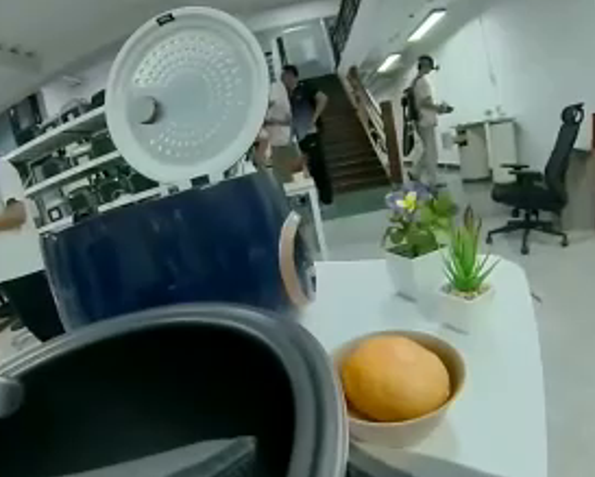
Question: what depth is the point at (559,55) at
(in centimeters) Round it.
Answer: 244 cm.

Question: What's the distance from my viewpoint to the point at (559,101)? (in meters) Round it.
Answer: 2.62 m.

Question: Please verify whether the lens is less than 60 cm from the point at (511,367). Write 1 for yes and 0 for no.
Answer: 1

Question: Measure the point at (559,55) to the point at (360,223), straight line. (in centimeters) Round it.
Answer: 260 cm.

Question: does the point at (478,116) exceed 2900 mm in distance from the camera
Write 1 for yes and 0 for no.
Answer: 1

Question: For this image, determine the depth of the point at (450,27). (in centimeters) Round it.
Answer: 413 cm.

